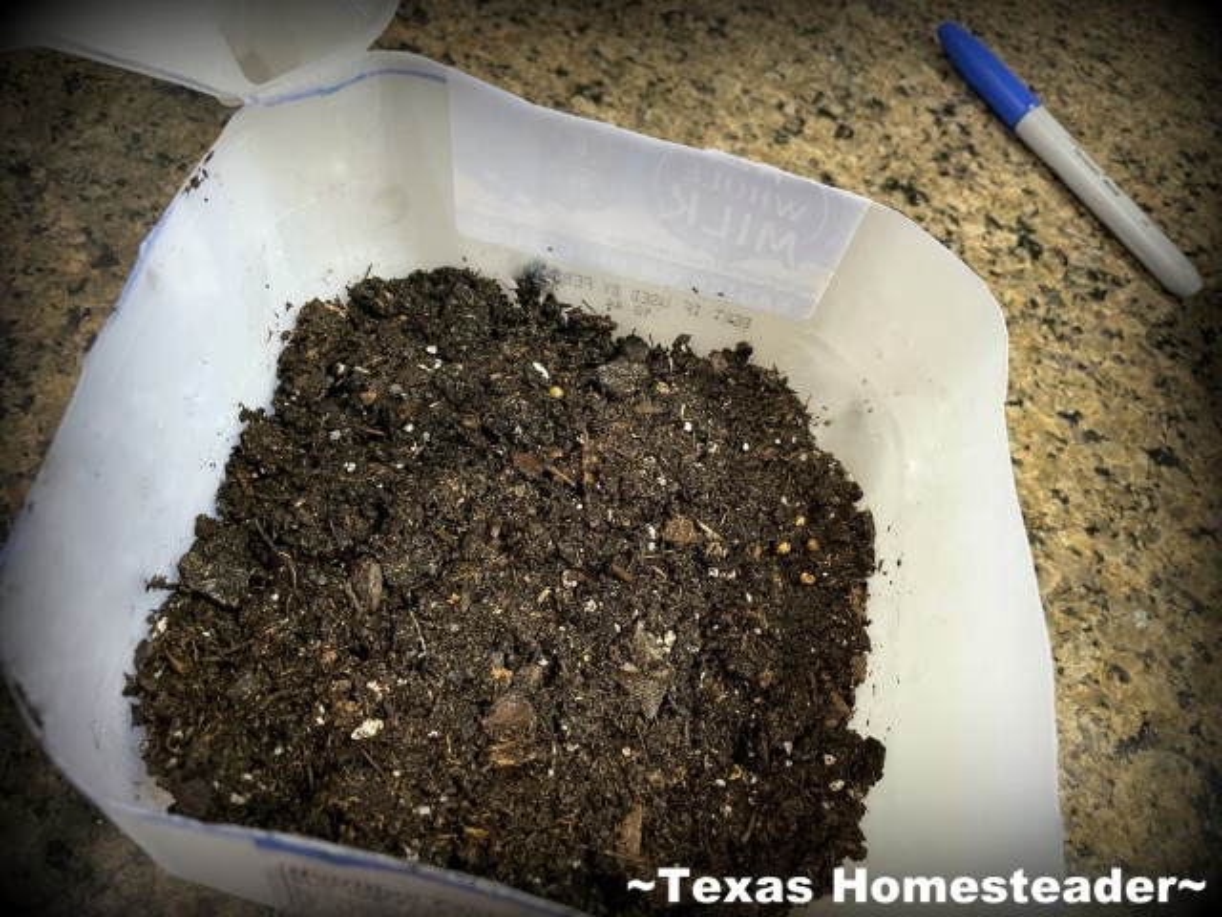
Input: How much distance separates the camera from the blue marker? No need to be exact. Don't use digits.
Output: forty-seven centimetres
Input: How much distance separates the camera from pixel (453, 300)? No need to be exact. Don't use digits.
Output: forty-one centimetres
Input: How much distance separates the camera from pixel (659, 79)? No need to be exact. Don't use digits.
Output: forty-seven centimetres
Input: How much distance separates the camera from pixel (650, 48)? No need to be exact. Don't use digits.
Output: forty-eight centimetres
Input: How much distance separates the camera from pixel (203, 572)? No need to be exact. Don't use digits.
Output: thirty-six centimetres
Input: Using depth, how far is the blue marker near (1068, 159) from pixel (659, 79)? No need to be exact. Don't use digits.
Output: fifteen centimetres
